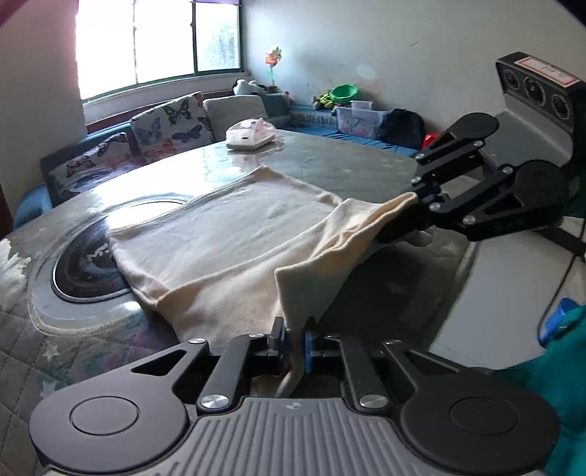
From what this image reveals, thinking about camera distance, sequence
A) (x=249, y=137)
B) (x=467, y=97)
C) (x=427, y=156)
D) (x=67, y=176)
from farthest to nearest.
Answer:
(x=467, y=97)
(x=67, y=176)
(x=249, y=137)
(x=427, y=156)

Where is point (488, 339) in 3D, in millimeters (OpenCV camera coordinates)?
(157, 66, 174)

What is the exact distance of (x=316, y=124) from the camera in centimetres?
233.3

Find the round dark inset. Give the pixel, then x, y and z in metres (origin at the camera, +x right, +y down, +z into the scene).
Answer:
(84, 271), at (-0.261, 0.016, 0.263)

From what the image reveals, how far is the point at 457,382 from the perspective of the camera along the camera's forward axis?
6.0cm

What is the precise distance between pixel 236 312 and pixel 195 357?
0.12m

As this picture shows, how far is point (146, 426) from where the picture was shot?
44 millimetres

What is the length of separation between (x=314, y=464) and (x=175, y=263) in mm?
258

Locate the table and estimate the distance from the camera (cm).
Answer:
(348, 161), 53.4 cm

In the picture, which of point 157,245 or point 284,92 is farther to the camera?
point 284,92

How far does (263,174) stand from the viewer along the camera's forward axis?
0.44 meters

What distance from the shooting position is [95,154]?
1313 millimetres

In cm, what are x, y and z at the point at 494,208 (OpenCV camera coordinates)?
(12.5, -3.1, 13.6)

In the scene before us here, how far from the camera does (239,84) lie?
218.0 cm

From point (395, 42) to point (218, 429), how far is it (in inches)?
100.55

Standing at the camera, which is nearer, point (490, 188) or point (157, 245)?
point (490, 188)

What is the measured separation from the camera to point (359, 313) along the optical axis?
20.9cm

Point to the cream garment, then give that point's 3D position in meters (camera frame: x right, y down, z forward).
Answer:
[234, 238], at (-0.067, -0.021, 0.295)

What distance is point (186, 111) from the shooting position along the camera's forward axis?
1.71 m

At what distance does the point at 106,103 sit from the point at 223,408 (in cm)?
279.1
